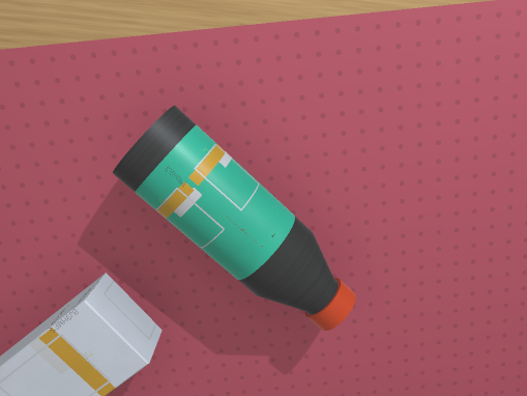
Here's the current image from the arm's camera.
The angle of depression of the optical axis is 76°.
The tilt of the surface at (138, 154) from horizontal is 4°.
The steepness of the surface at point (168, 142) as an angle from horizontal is 31°.
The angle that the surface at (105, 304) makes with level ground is 90°.
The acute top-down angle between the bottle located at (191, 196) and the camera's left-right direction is 43°.
